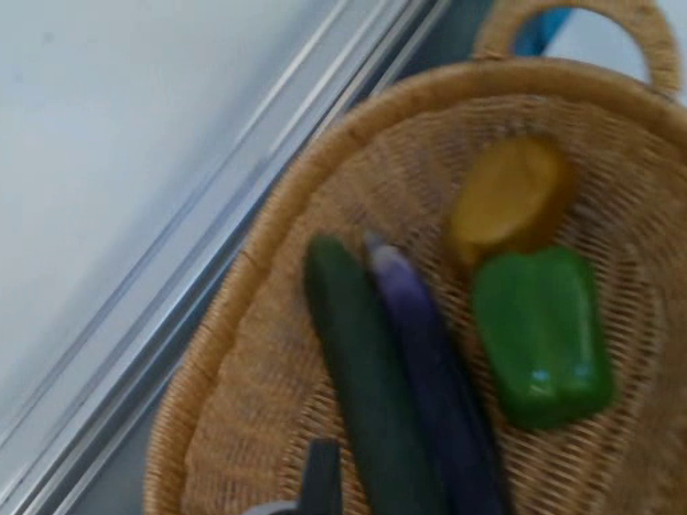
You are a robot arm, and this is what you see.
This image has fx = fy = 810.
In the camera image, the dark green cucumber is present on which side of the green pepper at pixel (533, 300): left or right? Left
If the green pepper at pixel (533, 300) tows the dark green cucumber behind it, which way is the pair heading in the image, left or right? Right
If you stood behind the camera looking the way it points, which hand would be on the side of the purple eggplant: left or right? Right
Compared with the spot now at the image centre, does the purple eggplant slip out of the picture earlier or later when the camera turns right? Later
